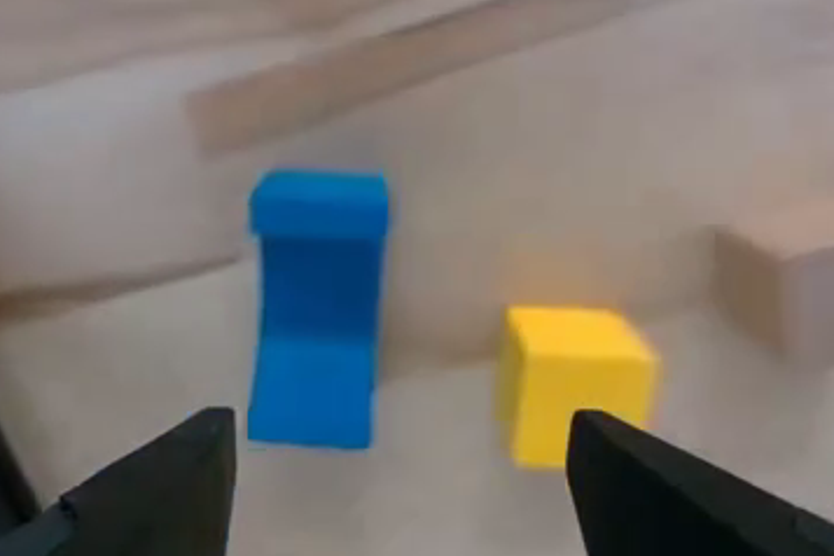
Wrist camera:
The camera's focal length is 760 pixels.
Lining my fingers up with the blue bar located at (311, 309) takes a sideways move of 2 cm to the left.
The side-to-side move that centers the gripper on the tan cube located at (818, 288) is 10 cm to the right.
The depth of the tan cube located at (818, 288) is 17 cm.
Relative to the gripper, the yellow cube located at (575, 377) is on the right.
